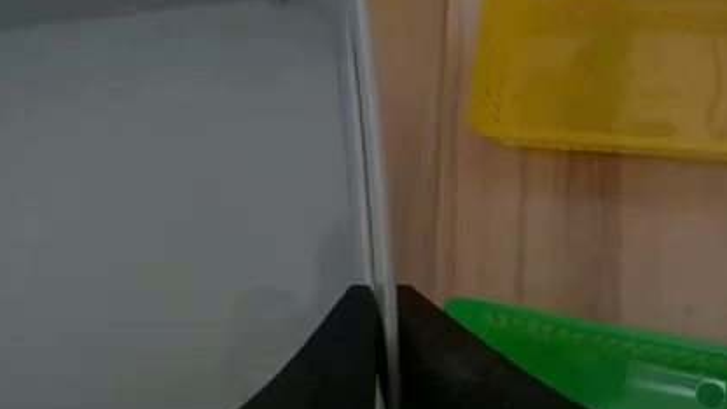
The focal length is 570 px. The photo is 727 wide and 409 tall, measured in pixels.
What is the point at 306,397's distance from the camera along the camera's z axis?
0.063m

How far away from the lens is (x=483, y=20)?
29.0 centimetres

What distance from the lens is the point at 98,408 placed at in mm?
166

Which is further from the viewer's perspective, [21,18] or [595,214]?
[595,214]

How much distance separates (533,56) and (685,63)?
7.8 cm

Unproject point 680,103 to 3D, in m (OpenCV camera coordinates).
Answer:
(0.167, -0.053, 0.307)

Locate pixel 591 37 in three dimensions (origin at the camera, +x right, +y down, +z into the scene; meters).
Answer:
(0.128, -0.094, 0.328)

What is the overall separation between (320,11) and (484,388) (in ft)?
0.445

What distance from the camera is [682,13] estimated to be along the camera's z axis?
0.318 m

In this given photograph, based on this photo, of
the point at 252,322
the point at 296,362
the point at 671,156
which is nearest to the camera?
the point at 296,362

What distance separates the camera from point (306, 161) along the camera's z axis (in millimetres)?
170

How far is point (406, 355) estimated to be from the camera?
0.277ft

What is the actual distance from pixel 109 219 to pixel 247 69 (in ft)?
0.211

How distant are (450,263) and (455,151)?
0.066m

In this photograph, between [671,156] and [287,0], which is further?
[671,156]

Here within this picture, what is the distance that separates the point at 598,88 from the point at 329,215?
218 millimetres

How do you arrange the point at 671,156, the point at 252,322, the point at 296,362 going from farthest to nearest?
the point at 671,156, the point at 252,322, the point at 296,362

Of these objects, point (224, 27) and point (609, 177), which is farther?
point (609, 177)

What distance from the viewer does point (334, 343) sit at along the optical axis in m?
0.078

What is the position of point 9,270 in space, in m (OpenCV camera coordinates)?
(-0.114, 0.021, 0.175)

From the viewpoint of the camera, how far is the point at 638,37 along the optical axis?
0.321 metres

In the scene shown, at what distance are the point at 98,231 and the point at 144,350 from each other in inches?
1.58

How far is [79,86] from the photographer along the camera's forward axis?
179 millimetres
